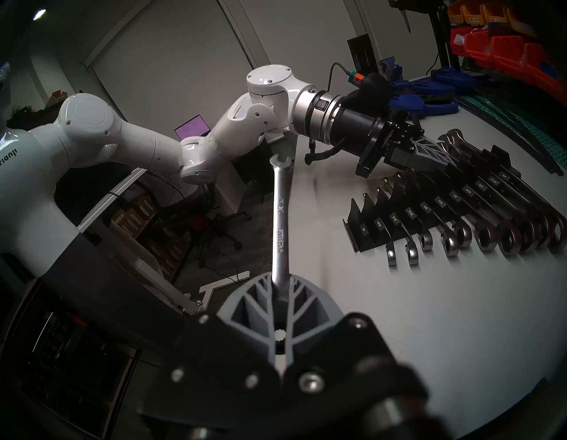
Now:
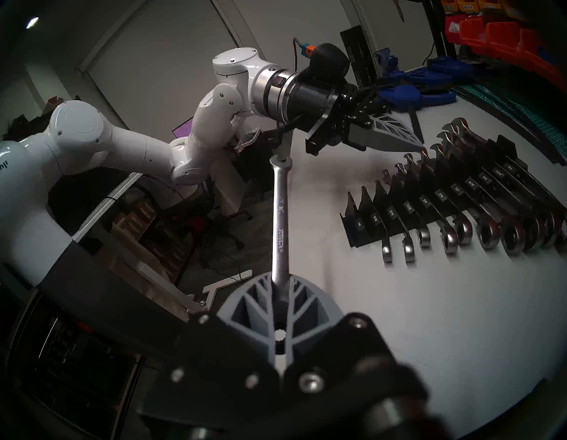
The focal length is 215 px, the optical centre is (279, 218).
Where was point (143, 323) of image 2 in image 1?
[145, 318]
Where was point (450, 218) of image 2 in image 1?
[449, 223]
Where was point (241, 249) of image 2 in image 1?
[239, 249]
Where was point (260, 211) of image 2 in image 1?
[259, 213]
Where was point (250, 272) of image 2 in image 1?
[247, 273]
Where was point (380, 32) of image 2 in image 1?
[385, 41]
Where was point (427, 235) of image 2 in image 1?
[429, 239]
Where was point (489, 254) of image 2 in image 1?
[487, 257]
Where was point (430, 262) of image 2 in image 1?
[432, 264]
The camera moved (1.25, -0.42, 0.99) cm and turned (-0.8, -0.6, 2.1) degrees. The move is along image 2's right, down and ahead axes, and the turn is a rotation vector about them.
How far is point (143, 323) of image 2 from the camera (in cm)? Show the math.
Match in image 1: (145, 318)
Lens distortion: too large to triangulate
Estimated depth ≈ 36.3 cm
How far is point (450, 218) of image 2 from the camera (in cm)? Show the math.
Match in image 1: (449, 223)
Lens distortion: too large to triangulate
Estimated depth ≈ 20.8 cm
